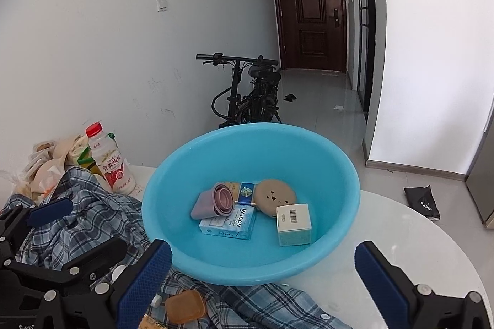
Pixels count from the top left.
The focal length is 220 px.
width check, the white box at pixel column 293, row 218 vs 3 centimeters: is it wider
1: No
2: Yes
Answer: 2: Yes
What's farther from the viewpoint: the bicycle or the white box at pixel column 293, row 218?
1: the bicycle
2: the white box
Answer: 1: the bicycle
